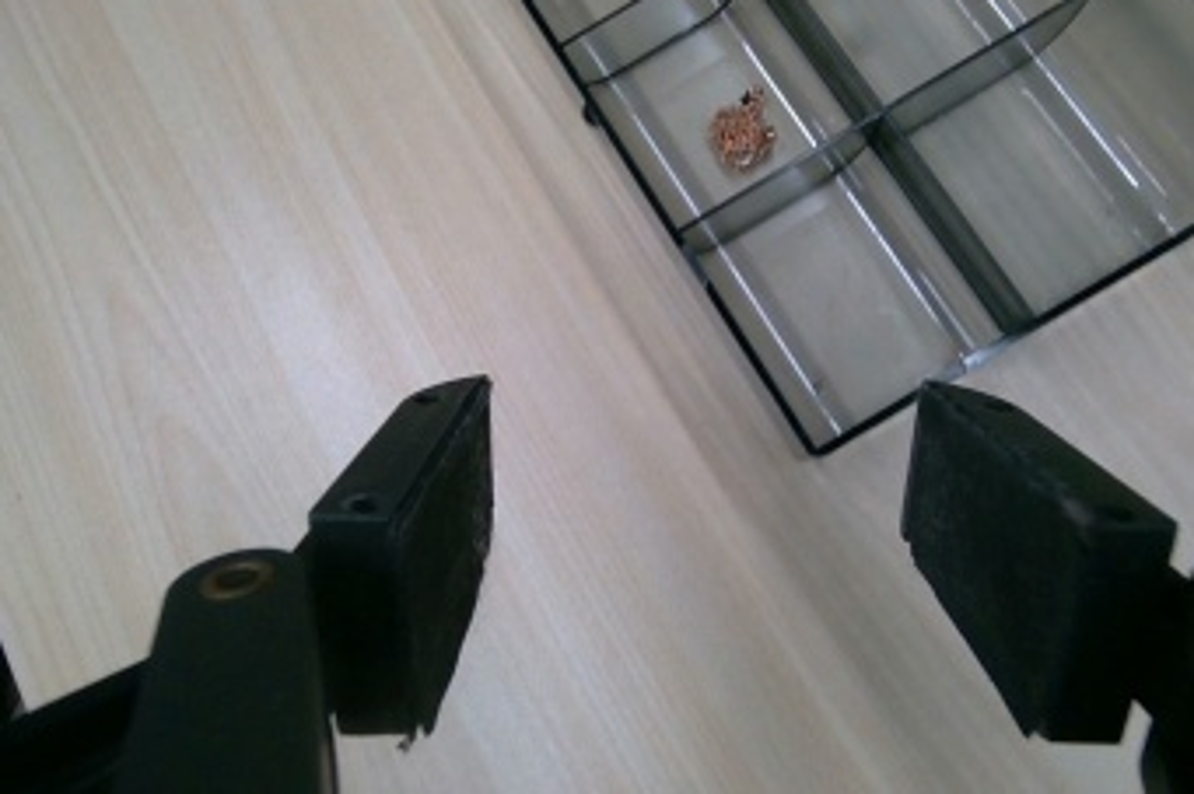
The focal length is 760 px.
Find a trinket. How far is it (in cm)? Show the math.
Position in the image: (744, 134)
Edge pixels: (725, 105), (763, 159)
Size in the image = √((763 - 725)² + (159 - 105)²) = 66 px
True size ≈ 1.9 cm
Distance from the camera = focal length · true size / size in the image = 760 · 1.9 / 66 = 21.9 cm
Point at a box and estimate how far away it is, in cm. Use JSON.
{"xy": [814, 288], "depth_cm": 20.1}
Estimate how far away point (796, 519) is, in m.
0.192
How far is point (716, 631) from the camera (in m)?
0.190
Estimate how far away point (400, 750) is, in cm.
19.4
